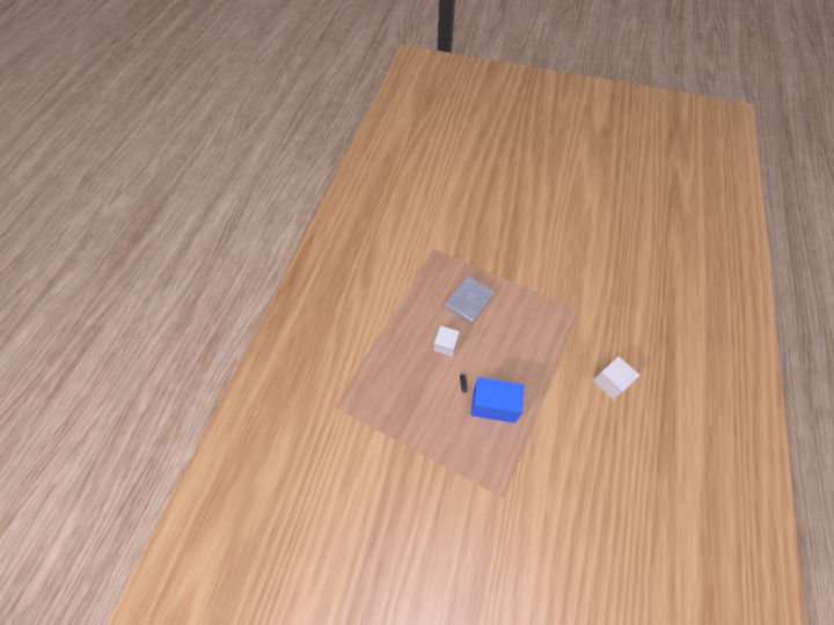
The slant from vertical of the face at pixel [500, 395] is 90 deg.
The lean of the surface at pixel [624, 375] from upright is 90 deg.
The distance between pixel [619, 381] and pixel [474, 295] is 273 mm.
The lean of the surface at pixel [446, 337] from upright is 90 deg.
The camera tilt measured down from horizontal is 62 deg.
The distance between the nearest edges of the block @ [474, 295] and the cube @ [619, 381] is 217 mm.
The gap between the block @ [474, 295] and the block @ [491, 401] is 116 mm.
